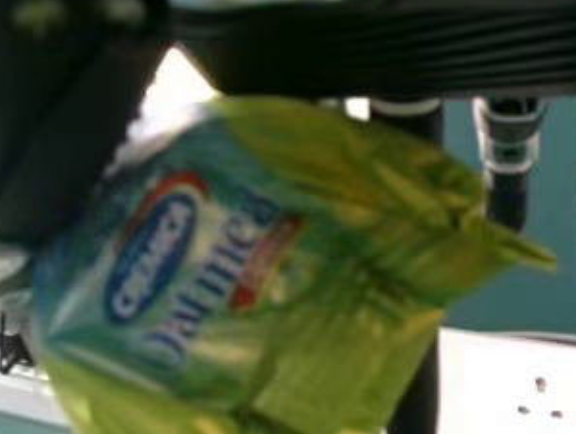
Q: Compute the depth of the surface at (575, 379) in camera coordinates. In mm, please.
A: It's 452 mm away.
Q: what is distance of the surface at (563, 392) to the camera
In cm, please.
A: I'd say 44.4 cm.
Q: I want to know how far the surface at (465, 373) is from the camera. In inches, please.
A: Looks like 18.6 in.
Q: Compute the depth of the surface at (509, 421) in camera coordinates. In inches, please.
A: About 17.1 in from the camera.
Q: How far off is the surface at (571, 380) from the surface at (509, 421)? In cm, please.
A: The distance is about 5.6 cm.
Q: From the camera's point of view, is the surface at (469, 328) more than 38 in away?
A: no
